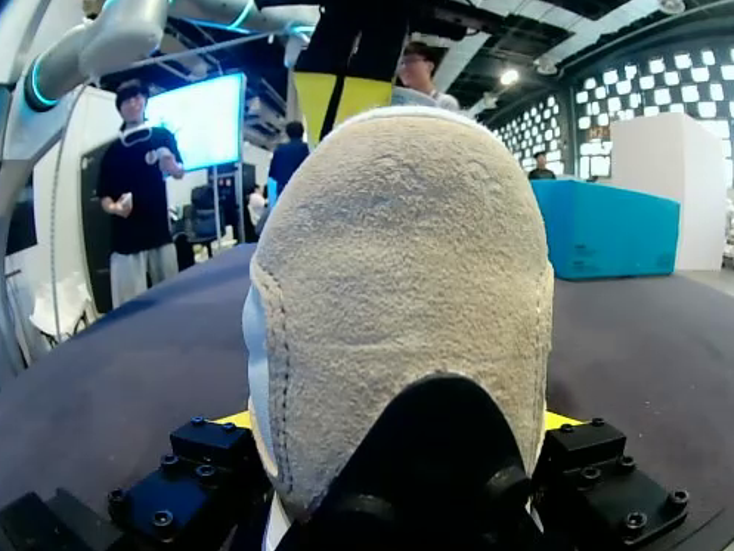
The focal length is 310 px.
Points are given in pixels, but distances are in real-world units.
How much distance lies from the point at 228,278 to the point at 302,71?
0.416 m

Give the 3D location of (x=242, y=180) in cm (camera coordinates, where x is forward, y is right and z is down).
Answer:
(454.3, -200.1, -151.1)

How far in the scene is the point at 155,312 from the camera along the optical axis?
32.4cm

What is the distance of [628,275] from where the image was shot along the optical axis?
0.362 meters

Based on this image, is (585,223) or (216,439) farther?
(585,223)

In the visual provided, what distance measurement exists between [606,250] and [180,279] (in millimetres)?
693

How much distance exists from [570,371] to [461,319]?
16.9 centimetres

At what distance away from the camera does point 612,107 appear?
379.3cm

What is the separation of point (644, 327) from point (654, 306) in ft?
0.276

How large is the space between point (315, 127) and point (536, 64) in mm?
7046

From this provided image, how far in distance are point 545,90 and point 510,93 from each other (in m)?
0.852

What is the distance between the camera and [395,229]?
0.057 metres

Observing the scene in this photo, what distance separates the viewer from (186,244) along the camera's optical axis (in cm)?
306.3

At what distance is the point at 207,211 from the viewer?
3459mm

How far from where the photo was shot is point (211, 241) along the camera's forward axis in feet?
10.677

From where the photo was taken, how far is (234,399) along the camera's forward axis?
16.3 cm

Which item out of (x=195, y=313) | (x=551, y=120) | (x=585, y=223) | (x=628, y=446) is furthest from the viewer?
(x=551, y=120)

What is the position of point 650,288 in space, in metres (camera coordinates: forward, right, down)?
(0.303, 0.398, 0.012)

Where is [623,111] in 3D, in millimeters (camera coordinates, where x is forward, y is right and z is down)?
(3564, 4479, -3098)

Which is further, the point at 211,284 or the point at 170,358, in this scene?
the point at 211,284

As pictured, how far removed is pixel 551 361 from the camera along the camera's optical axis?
18.0cm

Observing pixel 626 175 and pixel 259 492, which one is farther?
pixel 626 175

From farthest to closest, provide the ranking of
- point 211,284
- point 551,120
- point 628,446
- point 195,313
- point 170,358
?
point 551,120 > point 211,284 > point 195,313 > point 170,358 > point 628,446
